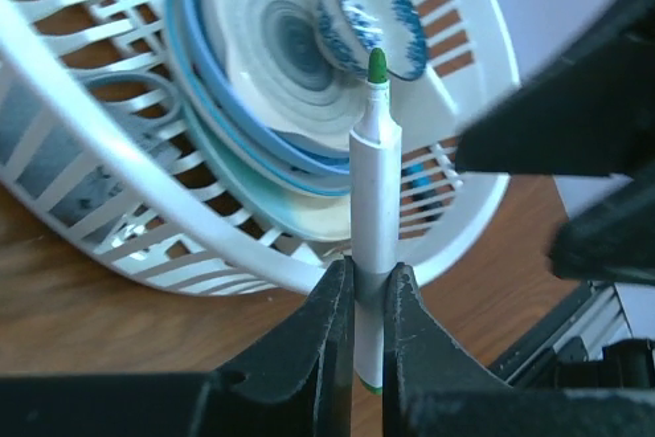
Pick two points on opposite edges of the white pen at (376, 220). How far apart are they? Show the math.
Real size ≈ 1.2 cm
Endpoints: (351, 220), (398, 220)
Apparent size = 398 − 351 = 47 px
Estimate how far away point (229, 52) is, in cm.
31.9
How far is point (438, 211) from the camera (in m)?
0.384
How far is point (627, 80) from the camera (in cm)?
16.8
